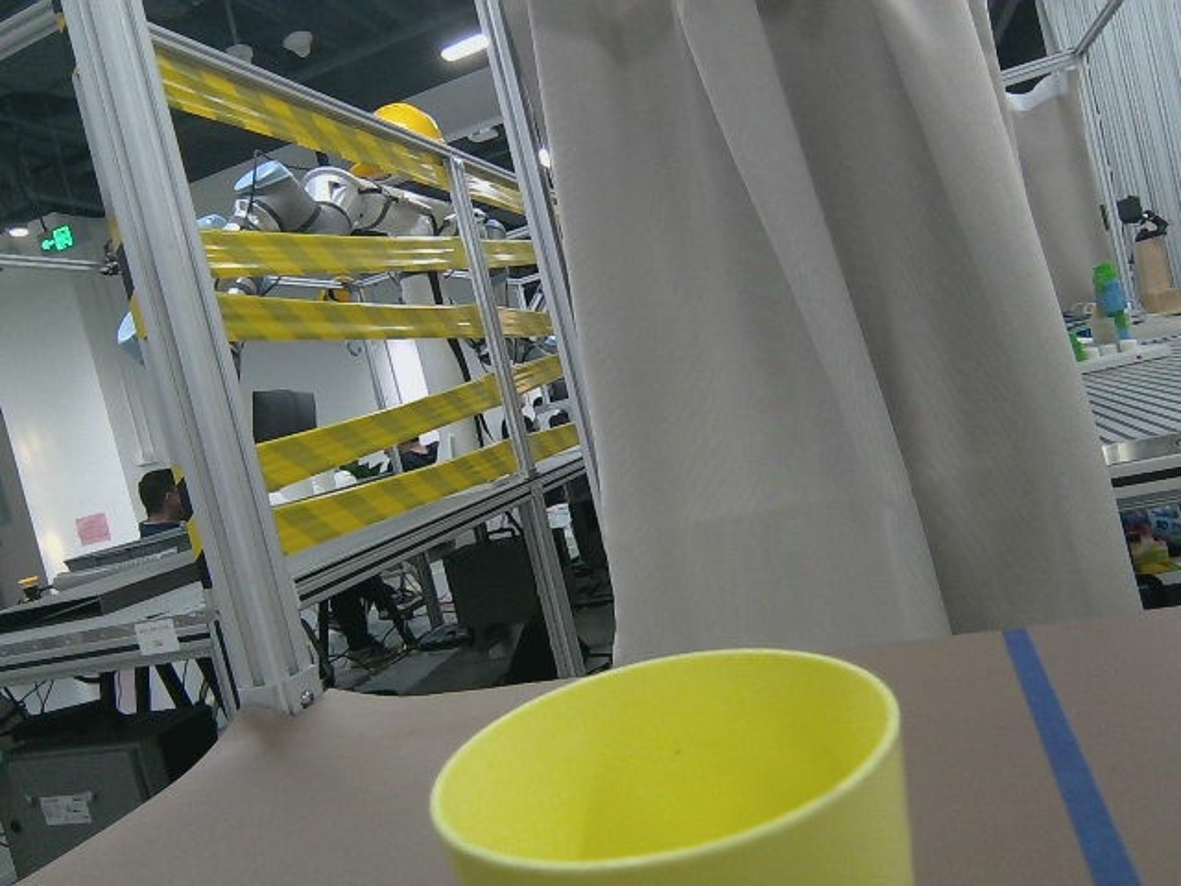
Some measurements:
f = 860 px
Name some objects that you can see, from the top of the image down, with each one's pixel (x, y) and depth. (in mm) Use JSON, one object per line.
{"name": "beige curtain", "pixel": [1004, 275], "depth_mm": 808}
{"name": "green bottle", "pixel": [1111, 301], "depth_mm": 1644}
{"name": "yellow cup", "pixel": [748, 766], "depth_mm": 173}

